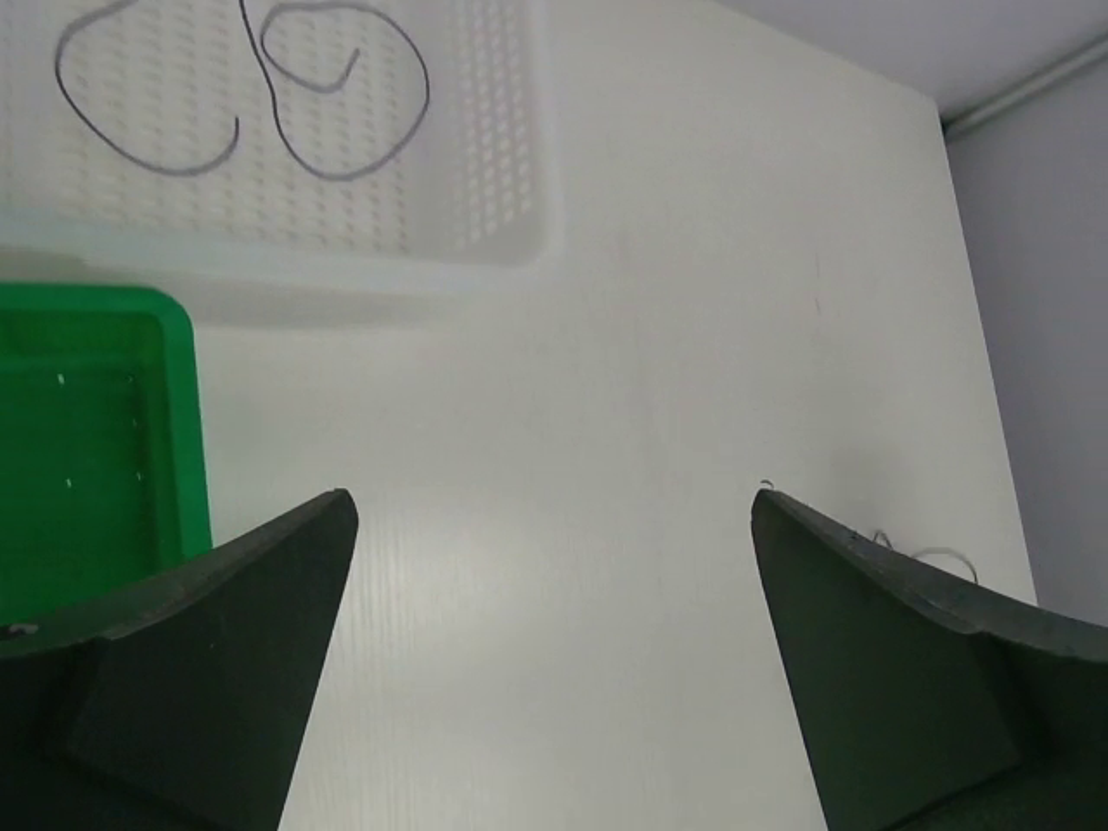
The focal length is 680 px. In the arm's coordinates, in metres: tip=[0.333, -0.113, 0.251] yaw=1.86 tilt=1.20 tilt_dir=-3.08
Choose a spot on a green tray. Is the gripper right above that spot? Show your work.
Green tray: pixel (101, 445)
Where the gripper would land: (297, 564)
Offset right in the image ≈ -0.091 m
Offset up in the image ≈ 0.051 m
Image right, in the arm's axes = (cos(yaw), sin(yaw)) = (cos(1.86), sin(1.86)) = (-0.285, 0.958)
Image up, in the arm's axes = (-sin(yaw), cos(yaw)) = (-0.958, -0.285)
Move = offset right * image right + offset up * image up = -0.091 * (-0.285, 0.958) + 0.051 * (-0.958, -0.285) = (-0.023, -0.102) m
Target = tip + move = (0.333, -0.113) + (-0.023, -0.102) = (0.310, -0.215) m
Distance to move = sqrt((-0.023)^2 + (-0.102)^2) = 0.105 m
Lined up (within 0.02 m)? 0.105 >= 0.02, so no
